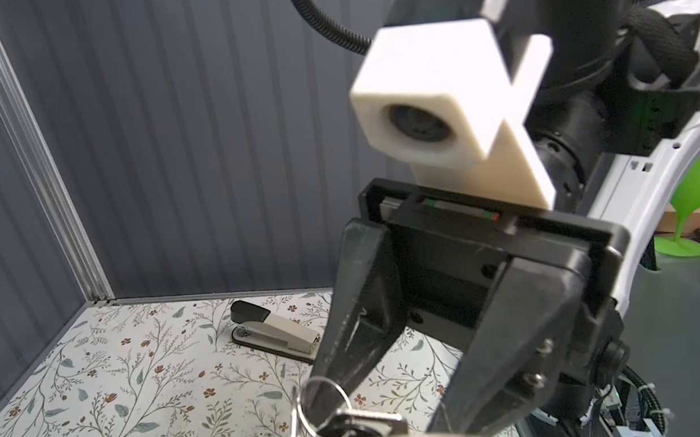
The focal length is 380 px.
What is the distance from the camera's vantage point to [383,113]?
0.112 metres

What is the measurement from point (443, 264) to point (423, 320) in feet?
0.131

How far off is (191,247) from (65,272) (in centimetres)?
25.9

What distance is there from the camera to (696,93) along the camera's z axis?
0.718ft

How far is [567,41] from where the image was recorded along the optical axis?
17.5 cm

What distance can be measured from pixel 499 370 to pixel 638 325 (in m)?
0.580

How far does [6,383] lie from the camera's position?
0.521 m

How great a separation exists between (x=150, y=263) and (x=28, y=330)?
23.6 cm

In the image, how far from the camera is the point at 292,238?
72.0cm

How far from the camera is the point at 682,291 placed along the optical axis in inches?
25.12

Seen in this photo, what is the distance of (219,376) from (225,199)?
0.300m

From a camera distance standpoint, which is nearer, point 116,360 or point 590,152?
point 590,152

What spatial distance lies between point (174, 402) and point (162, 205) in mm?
350

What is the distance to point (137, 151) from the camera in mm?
641

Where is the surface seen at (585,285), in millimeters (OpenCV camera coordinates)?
(74, 21, 135)

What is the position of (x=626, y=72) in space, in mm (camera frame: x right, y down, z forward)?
(133, -65, 220)

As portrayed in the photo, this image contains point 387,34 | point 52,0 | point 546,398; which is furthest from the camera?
point 52,0

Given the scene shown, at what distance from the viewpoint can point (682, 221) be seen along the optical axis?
2.433 feet

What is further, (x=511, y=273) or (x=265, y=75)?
(x=265, y=75)

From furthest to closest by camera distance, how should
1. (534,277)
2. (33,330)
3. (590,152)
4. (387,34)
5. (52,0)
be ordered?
(33,330) > (52,0) > (590,152) > (534,277) > (387,34)

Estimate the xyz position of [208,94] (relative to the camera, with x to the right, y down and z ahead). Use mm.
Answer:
(-231, -185, 608)

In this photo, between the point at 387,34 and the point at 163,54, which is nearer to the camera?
the point at 387,34

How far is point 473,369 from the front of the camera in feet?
0.415
